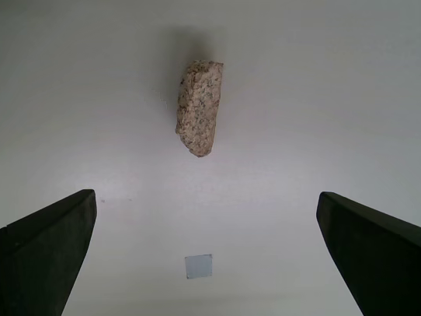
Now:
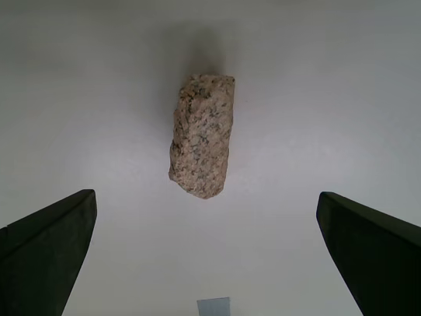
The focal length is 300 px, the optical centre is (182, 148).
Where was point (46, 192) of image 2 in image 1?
[71, 153]
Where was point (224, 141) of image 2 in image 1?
[215, 108]
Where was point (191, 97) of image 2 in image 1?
[195, 72]
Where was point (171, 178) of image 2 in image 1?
[177, 132]
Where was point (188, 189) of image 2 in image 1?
[188, 142]
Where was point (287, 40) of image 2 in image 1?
[258, 43]
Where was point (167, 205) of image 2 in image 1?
[166, 168]
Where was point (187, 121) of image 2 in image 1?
[192, 88]
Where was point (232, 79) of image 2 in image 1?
[222, 63]
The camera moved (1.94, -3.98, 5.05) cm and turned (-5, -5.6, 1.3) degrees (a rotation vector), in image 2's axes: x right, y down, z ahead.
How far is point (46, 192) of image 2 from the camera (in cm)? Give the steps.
In image 1: (71, 153)
Lens distortion: small
Without the rotation = (71, 153) rotated by (5, 5.6, -1.3) degrees = (103, 129)
Parallax in y = 129 - 192 = -63 px
Pixels from centre = 129 - 148 = -19 px
Depth = (focal length * move down - pixels from centre * move ahead) / parallax = (300 * (-3.98) - (-19) * 5.05) / (-63) = (-1194 - (-95.95)) / (-63) = -1098.05 / (-63) = 17.4 cm
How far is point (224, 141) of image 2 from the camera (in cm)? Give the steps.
In image 1: (215, 108)
Lens distortion: small
Without the rotation = (215, 108) rotated by (5, 5.6, -1.3) degrees = (245, 79)
Parallax in y = 79 - 141 = -62 px
Pixels from centre = 79 - 148 = -69 px
Depth = (focal length * move down - pixels from centre * move ahead) / parallax = (300 * (-3.98) - (-69) * 5.05) / (-62) = (-1194 - (-348.45)) / (-62) = -845.55 / (-62) = 13.6 cm
